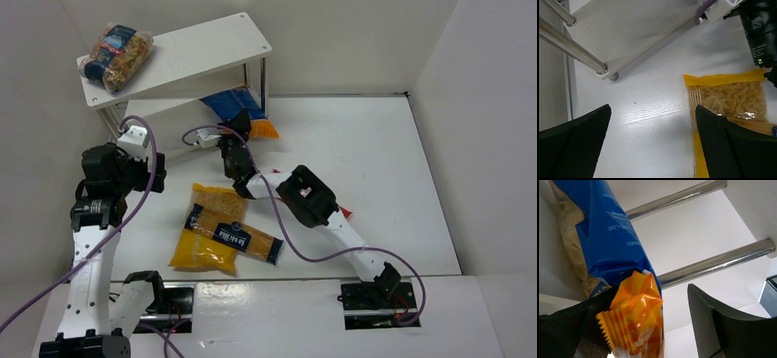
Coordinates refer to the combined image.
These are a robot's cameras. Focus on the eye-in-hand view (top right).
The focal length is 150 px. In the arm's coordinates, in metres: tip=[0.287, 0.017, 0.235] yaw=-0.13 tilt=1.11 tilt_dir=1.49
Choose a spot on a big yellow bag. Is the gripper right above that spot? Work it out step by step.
Big yellow bag: pixel (728, 97)
Spot straight below the gripper: (665, 117)
Offset right in the image ≈ 0.145 m
Offset up in the image ≈ 0.041 m
Image right, in the arm's axes = (cos(yaw), sin(yaw)) = (cos(-0.13), sin(-0.13)) = (0.992, -0.130)
Image up, in the arm's axes = (-sin(yaw), cos(yaw)) = (0.130, 0.992)
Move = offset right · image right + offset up · image up = 0.145 · (0.992, -0.130) + 0.041 · (0.130, 0.992) = (0.149, 0.022) m
Goal = tip + move = (0.287, 0.017) + (0.149, 0.022) = (0.436, 0.039) m
Length of the move = √(0.149² + 0.022²) = 0.151 m
Lined up (within 0.02 m)? 0.151 ≥ 0.02, so no
